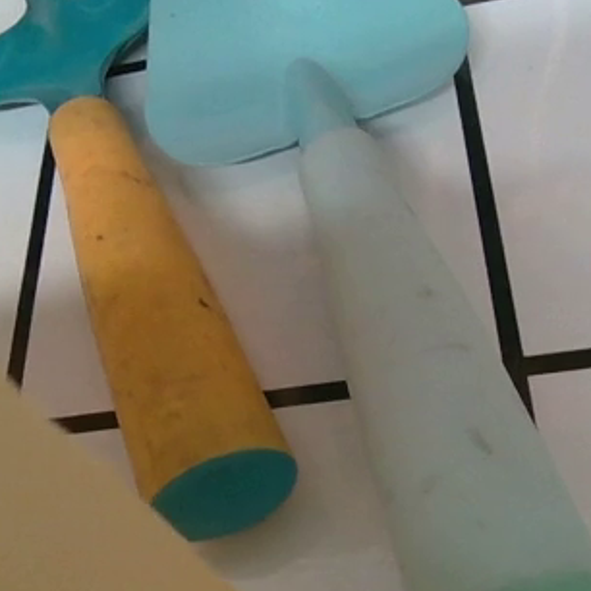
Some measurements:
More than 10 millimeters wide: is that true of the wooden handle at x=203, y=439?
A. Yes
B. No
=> A
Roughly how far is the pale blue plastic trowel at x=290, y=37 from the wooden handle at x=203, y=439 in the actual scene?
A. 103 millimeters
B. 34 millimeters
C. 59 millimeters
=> A
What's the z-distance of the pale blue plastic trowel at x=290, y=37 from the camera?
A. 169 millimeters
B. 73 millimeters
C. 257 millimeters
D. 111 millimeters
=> A
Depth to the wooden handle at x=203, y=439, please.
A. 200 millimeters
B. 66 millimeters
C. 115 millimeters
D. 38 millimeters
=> C
